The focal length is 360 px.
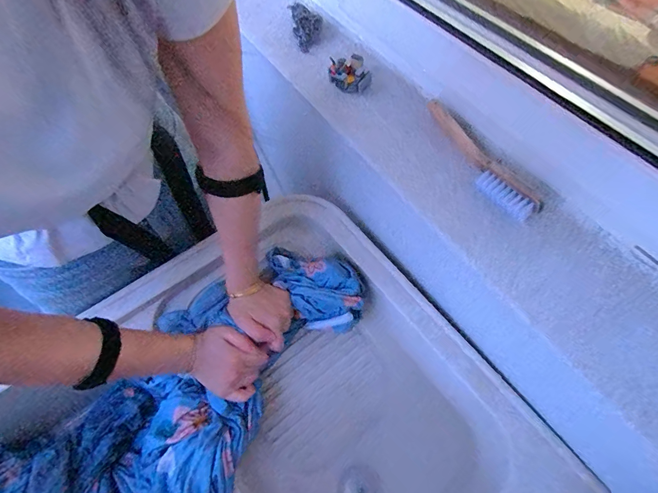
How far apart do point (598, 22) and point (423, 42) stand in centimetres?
136.3

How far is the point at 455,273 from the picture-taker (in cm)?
48.2

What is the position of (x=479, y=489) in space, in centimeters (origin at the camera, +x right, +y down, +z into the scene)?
(21.1, 34.2, 50.1)

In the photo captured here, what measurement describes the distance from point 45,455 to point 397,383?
566 mm

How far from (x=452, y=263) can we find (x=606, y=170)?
0.634 feet

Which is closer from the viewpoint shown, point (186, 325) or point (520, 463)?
point (520, 463)

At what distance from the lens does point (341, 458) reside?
552mm

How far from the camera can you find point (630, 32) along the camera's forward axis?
1.244m

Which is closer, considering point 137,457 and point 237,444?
point 237,444

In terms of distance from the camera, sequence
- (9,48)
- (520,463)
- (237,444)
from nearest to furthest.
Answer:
(9,48)
(520,463)
(237,444)

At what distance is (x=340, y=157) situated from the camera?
1.848ft

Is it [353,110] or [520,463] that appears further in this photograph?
[353,110]

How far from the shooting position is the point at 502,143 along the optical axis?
0.457m

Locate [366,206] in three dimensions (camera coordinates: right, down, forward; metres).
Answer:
(0.060, -0.064, 0.573)

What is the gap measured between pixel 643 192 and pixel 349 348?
432 mm

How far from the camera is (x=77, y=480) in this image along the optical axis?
54.8 cm

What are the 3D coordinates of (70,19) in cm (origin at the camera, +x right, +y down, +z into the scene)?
(-14.7, -12.9, 20.2)

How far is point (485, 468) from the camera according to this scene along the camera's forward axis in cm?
50.8

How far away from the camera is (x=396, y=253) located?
56.3 centimetres

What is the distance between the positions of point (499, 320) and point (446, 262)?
99mm

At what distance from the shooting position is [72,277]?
0.487 m

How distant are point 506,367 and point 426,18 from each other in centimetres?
46.0

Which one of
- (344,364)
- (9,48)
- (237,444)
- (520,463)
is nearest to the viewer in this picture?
(9,48)
